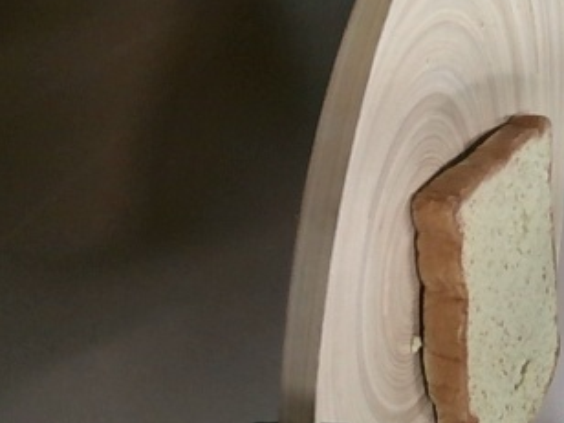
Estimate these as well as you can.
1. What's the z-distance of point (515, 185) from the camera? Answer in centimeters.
26.4 cm
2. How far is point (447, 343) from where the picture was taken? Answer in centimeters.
25.5 cm
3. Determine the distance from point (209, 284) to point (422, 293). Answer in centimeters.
8.1 cm
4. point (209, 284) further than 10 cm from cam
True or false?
true
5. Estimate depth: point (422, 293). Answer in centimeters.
25.5 cm
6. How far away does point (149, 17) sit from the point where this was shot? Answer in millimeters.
220 mm
